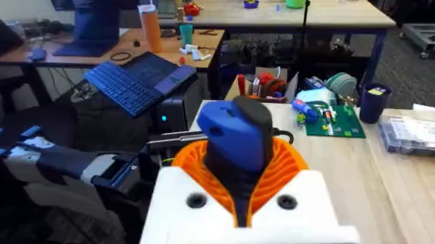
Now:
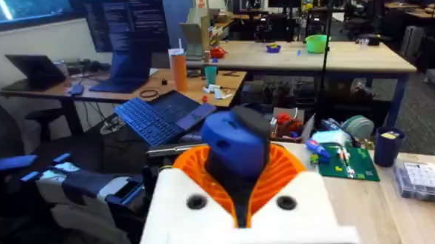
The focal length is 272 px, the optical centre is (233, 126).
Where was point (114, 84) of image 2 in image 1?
[80, 47]
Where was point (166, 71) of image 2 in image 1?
[137, 31]
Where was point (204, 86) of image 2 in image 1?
[181, 46]
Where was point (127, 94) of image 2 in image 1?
[96, 58]
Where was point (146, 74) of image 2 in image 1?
[116, 35]
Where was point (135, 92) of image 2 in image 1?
[105, 55]
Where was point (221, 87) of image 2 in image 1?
[198, 47]
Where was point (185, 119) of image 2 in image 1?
[164, 82]
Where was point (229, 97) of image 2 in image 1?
[208, 58]
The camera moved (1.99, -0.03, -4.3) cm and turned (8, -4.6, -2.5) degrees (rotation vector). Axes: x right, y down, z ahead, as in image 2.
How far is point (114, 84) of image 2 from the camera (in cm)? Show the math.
Match in image 1: (80, 47)
Lens distortion: small
Without the rotation = (80, 47) rotated by (-8, 4.6, 2.5) degrees = (114, 83)
Parallax in y = 83 - 84 = -1 px, too small to triangulate
Depth by eye: about 182.9 cm
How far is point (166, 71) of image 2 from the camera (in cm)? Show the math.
Match in image 1: (137, 31)
Lens distortion: small
Without the rotation = (137, 31) rotated by (-8, 4.6, 2.5) degrees = (167, 70)
Parallax in x = 167 - 166 = 1 px, too small to triangulate
Depth by eye: about 212.5 cm
